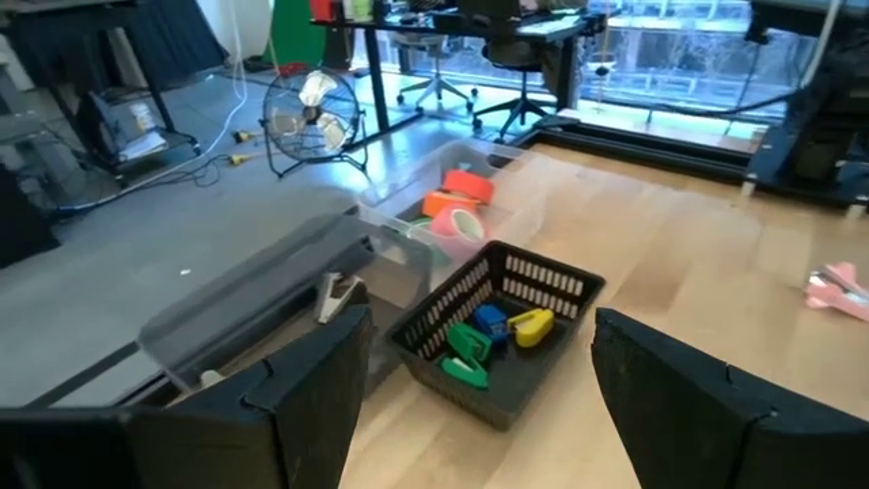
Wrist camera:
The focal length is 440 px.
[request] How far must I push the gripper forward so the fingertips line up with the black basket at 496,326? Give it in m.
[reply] 0.236 meters
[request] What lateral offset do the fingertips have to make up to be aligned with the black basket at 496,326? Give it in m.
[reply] right: 0.038 meters
